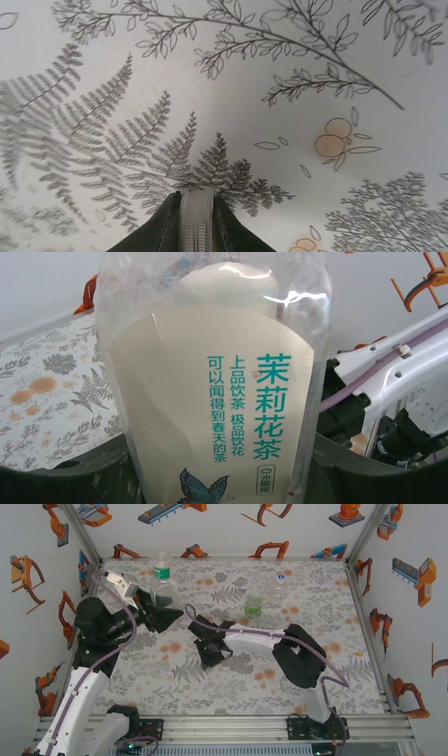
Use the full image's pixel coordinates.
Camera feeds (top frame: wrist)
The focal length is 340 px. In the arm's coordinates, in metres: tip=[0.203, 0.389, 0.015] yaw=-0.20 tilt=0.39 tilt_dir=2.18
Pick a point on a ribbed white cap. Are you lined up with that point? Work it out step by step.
Ribbed white cap: at (197, 245)
Where the gripper would land: (195, 201)
Offset right in the image ≈ 0.008 m
Offset up in the image ≈ -0.001 m
Image right, in the arm's axes = (cos(yaw), sin(yaw)) = (cos(-0.20), sin(-0.20)) = (0.980, -0.199)
Image up, in the arm's axes = (-sin(yaw), cos(yaw)) = (0.199, 0.980)
Move = offset right × image right + offset up × image up = 0.008 × (0.980, -0.199) + (-0.001) × (0.199, 0.980) = (0.008, -0.003) m
Goal = tip + move = (0.203, 0.389) + (0.008, -0.003) = (0.211, 0.386) m
Length of the move = √(0.008² + (-0.003)²) = 0.009 m
Lined up (within 0.02 m)? 0.009 < 0.02, so yes
